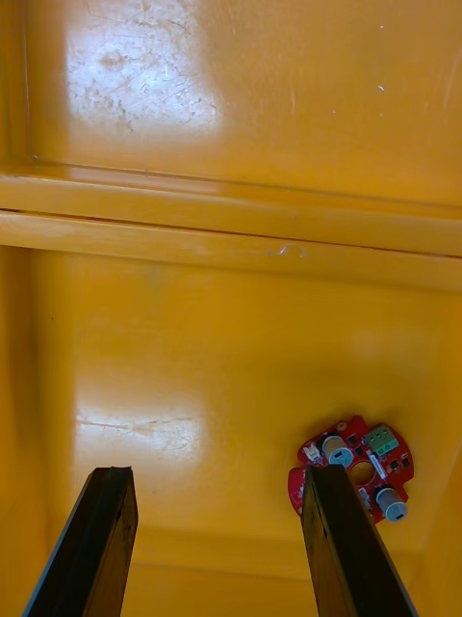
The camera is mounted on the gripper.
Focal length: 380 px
What's the depth of point [183, 308] in this frame (cm)? Answer: 24.2
What's the depth of point [313, 228] in this frame (cm)? Answer: 16.1
What's the depth of point [212, 312] in this frame (cm)? Answer: 24.2
What's the depth of point [214, 611] in this frame (cm)? Answer: 29.8
What's the depth of point [135, 448] in this frame (cm)? Answer: 27.7
